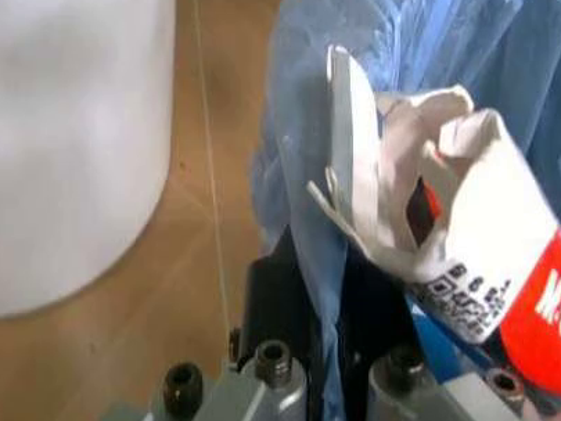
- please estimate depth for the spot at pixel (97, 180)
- 35.7cm
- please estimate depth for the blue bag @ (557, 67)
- 17.9cm
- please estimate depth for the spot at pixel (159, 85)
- 38.7cm
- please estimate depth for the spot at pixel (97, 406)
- 39.3cm
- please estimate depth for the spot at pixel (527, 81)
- 17.9cm
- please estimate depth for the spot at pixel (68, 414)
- 38.5cm
